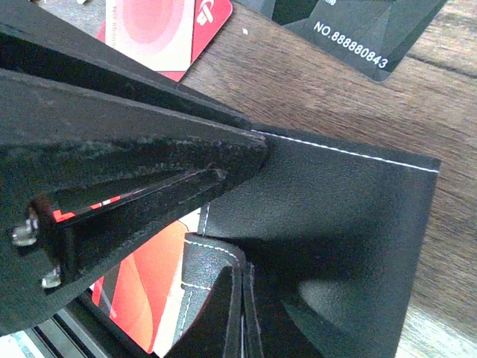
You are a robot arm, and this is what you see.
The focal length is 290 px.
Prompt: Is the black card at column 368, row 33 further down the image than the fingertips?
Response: No.

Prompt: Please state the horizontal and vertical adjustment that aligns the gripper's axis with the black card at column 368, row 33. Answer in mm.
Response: Shift 40 millimeters right and 74 millimeters up.

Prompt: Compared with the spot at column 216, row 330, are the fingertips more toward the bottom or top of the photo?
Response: The fingertips are closer to the top edge than the spot at column 216, row 330.

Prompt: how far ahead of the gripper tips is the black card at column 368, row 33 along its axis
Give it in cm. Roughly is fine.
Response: 3 centimeters.

